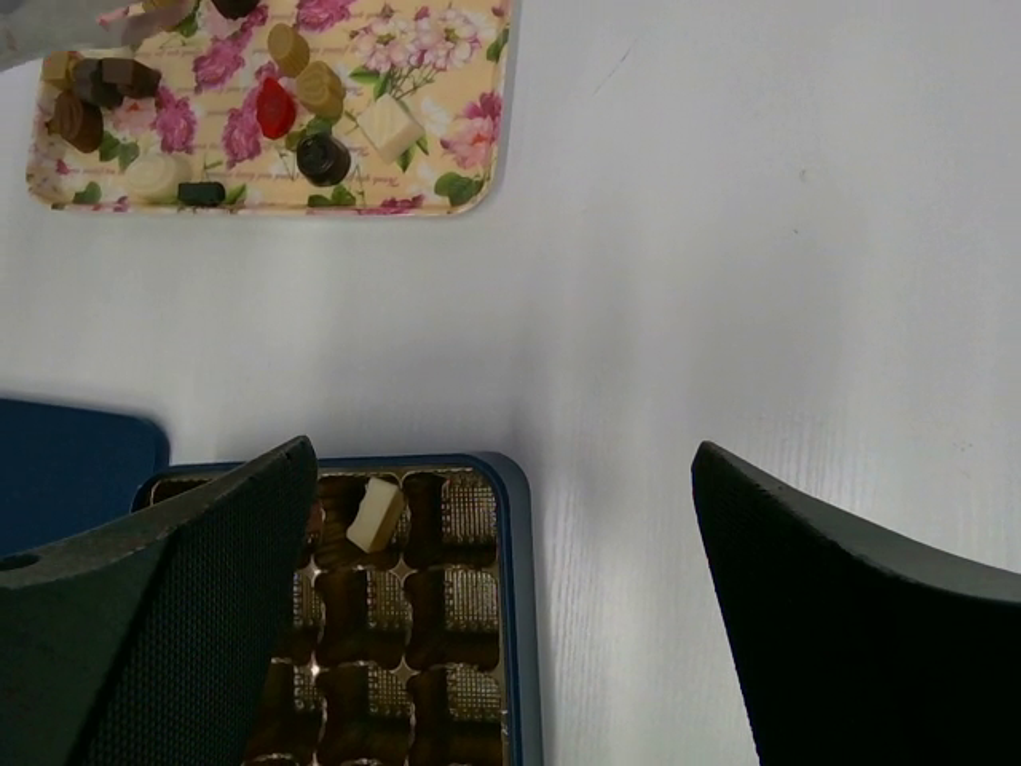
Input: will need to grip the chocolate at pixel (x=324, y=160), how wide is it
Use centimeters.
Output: 2.9 centimeters.
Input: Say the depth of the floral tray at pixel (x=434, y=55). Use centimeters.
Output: 34.3 centimeters.
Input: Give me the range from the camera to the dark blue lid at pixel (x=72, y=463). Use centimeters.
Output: 36.7 centimeters.
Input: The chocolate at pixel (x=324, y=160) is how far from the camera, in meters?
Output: 0.334 meters.
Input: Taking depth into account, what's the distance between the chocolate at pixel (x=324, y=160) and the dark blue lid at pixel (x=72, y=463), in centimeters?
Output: 23.4 centimeters.
